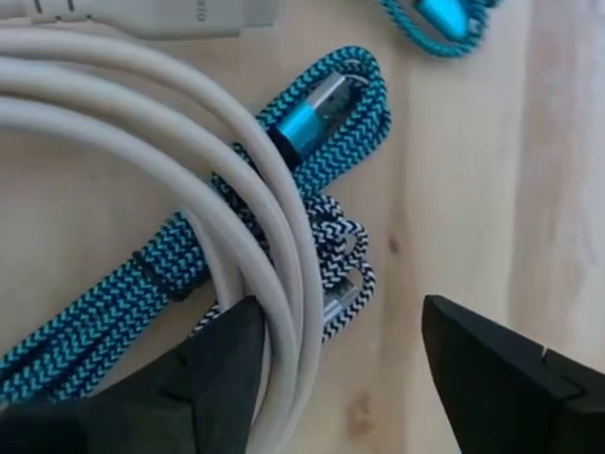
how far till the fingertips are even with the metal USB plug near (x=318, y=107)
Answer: 0.9 inches
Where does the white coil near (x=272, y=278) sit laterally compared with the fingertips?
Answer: 0.7 inches to the left
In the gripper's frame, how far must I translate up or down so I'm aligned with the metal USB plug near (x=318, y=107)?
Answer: 1.9 inches up
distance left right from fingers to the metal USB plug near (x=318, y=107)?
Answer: 0.2 inches to the left
